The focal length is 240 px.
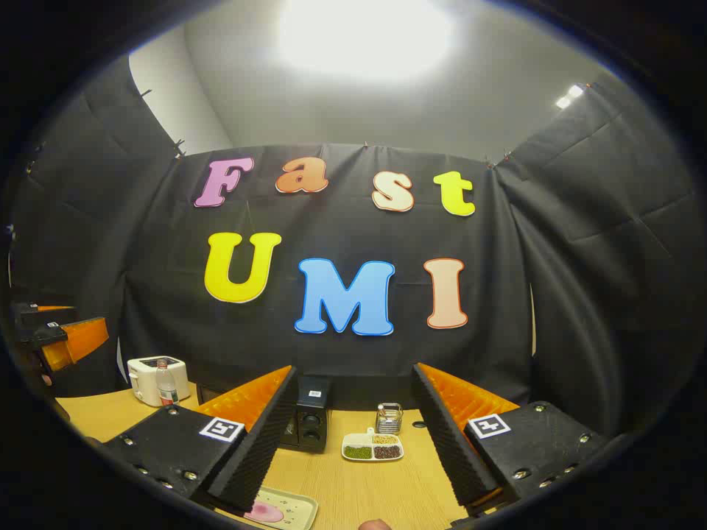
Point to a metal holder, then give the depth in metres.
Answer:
(387, 417), 0.545 metres

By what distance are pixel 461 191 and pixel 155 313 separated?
1.536 m

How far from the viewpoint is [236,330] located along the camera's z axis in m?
0.755

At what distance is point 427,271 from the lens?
83.8 centimetres

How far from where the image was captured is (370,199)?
933 mm

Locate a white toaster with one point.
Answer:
(148, 379)

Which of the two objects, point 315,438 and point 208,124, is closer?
point 315,438

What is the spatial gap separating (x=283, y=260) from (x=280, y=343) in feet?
1.100

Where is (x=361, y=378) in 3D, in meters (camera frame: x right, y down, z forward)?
(0.029, 0.442, 0.722)

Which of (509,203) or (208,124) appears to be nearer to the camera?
(509,203)

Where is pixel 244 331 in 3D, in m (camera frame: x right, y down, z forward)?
(-0.392, 0.271, 0.756)

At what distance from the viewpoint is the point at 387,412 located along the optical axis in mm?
567

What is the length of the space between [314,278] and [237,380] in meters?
0.535

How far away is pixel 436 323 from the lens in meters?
0.779

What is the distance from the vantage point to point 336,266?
828 mm

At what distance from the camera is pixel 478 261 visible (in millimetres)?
862

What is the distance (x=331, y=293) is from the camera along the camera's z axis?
2.615 feet

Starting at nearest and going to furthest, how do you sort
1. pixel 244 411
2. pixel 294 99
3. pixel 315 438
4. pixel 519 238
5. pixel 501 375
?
pixel 244 411, pixel 315 438, pixel 501 375, pixel 519 238, pixel 294 99

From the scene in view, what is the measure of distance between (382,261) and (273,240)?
0.419 m
